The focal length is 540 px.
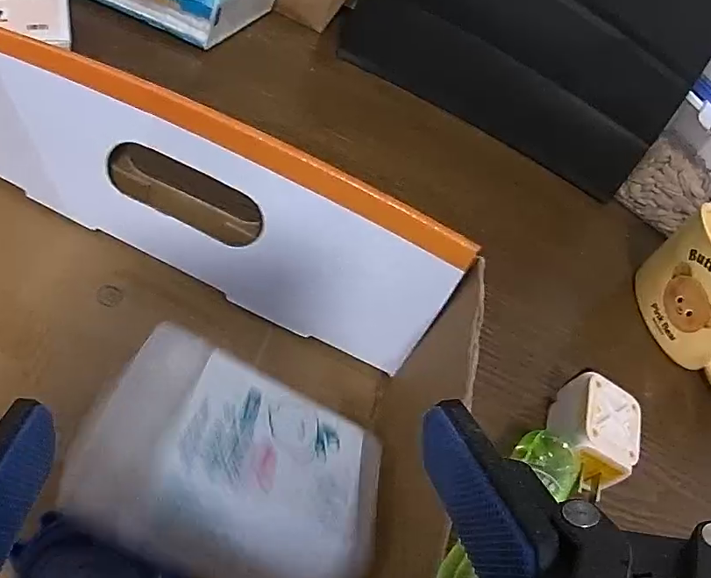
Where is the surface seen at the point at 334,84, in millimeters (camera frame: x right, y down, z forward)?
(-11, -142, 360)

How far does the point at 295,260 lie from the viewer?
205 mm

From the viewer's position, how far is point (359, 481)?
0.160m

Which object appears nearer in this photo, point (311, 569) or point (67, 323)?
point (311, 569)

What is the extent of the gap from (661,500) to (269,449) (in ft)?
0.810

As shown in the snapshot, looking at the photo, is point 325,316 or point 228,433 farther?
point 325,316

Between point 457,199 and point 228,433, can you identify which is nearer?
point 228,433

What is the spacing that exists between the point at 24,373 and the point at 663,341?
37.5 cm

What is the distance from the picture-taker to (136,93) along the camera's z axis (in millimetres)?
174

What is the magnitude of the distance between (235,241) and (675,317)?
0.969 feet

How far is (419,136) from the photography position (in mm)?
360

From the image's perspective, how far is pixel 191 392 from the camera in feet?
0.489

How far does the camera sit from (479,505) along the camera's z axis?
8.6 centimetres

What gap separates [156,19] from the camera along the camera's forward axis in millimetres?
313

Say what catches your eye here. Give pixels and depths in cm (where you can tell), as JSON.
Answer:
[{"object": "oval handle cut-out", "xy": [187, 192], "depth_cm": 20.5}, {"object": "yellow bear mug", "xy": [704, 302]}, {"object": "translucent plastic jug", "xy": [239, 468], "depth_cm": 14.3}, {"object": "white plug adapter", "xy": [599, 424], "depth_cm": 22.6}]

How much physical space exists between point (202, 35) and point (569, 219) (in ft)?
0.948

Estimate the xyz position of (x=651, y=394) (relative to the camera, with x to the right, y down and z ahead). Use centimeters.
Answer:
(19.4, 6.8, 30.6)

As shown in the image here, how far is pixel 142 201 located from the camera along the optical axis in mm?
202
